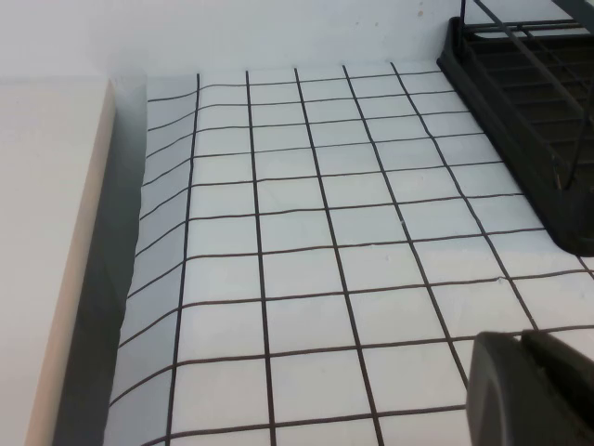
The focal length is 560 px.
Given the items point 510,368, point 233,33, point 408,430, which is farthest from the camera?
point 233,33

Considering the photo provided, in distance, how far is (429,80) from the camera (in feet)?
1.93

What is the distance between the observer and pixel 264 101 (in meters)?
0.56

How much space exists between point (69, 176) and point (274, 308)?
0.22 m

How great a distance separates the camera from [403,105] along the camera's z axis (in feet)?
1.80

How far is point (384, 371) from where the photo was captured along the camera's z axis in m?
0.32

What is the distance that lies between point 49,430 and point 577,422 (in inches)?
11.59

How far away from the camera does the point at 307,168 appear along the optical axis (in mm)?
470

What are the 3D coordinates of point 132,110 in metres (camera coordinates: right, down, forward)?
(-0.180, -0.128, 0.612)

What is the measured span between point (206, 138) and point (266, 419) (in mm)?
284

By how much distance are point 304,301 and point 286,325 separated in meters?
0.02

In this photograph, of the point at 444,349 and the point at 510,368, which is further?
the point at 444,349

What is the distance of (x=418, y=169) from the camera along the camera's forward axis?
468mm

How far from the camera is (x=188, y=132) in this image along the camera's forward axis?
1.697ft

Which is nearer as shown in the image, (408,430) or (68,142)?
(408,430)

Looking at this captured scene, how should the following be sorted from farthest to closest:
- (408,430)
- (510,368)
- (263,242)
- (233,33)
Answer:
(233,33)
(263,242)
(408,430)
(510,368)

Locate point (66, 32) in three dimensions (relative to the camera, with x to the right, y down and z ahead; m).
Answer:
(-0.227, -0.191, 0.555)

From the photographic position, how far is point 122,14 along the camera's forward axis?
548 millimetres

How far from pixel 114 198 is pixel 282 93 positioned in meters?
0.21

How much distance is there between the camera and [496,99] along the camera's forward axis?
1.622ft

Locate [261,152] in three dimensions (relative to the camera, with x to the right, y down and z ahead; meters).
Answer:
(-0.033, -0.066, 0.489)

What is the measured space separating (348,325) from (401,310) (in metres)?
0.04
